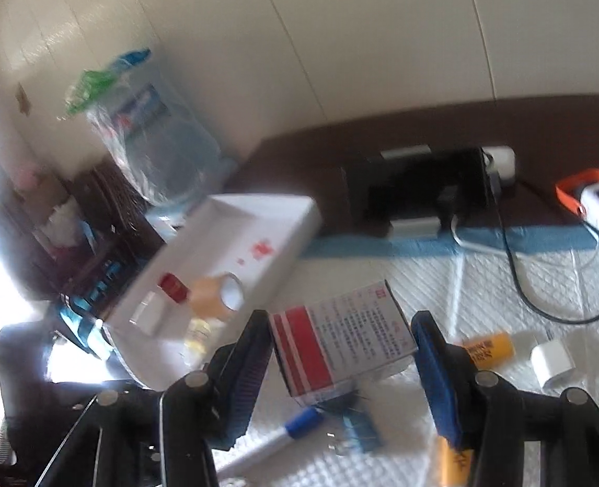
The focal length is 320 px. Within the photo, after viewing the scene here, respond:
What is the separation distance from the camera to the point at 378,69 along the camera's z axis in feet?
1.868

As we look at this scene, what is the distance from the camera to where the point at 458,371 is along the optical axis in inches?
2.96

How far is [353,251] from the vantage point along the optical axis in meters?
0.365

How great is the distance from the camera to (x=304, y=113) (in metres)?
0.731

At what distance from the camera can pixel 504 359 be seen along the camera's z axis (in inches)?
7.73

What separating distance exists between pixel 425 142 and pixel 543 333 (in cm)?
35.7

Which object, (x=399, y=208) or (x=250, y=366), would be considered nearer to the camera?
(x=250, y=366)

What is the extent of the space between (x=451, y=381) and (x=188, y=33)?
35.30 inches

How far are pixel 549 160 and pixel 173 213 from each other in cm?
83.6

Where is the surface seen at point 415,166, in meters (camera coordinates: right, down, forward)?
(0.121, -0.081, 0.317)

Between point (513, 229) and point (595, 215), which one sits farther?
point (513, 229)

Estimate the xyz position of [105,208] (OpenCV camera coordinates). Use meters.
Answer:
(-1.062, -0.176, 1.524)

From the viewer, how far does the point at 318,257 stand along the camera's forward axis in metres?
0.386

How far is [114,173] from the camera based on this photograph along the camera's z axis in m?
1.269

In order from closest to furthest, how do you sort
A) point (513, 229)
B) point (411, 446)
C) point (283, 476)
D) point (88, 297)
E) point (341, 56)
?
point (411, 446)
point (283, 476)
point (513, 229)
point (341, 56)
point (88, 297)

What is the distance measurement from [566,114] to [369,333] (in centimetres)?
51.8

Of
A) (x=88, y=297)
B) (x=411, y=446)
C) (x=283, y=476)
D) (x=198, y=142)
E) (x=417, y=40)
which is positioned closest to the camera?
(x=411, y=446)

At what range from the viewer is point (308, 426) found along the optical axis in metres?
0.234

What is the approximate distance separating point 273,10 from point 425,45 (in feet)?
1.078

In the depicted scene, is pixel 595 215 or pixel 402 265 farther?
pixel 402 265

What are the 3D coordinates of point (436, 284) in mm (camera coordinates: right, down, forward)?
(127, 40, 281)

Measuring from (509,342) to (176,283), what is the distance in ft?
1.343

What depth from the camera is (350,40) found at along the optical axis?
0.546 m
